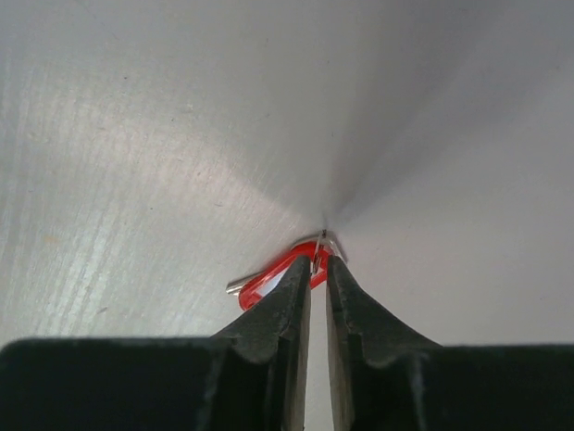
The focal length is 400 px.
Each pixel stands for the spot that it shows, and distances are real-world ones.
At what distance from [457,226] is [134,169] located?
128mm

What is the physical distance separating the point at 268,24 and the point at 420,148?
0.07 meters

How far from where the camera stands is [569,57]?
123 mm

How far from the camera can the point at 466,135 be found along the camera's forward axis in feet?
0.45

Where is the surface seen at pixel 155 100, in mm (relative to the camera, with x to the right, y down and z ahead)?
(-40, -36, 127)

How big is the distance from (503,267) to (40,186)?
0.19 meters

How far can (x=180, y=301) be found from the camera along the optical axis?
18.0cm

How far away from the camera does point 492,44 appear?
0.395ft

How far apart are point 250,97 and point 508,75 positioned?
86mm

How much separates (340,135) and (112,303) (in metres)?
0.12

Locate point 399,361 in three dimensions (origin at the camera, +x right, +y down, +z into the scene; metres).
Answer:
(0.011, 0.015, 0.039)

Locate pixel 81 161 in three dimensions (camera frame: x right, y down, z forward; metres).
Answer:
(-0.068, -0.018, 0.138)

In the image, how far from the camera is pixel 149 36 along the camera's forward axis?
117 mm

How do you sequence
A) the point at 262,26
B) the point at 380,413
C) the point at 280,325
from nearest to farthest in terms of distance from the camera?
1. the point at 380,413
2. the point at 280,325
3. the point at 262,26

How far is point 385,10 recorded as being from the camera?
0.375ft

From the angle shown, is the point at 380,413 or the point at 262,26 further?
the point at 262,26

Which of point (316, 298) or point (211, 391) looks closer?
point (211, 391)

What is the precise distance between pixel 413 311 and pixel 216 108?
0.440 feet

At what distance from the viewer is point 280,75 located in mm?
124

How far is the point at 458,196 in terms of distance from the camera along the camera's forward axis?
0.15 metres

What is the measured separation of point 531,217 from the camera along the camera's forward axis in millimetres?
162

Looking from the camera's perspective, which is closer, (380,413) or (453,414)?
(453,414)

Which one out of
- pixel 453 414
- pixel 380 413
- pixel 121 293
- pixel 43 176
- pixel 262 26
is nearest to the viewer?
pixel 453 414
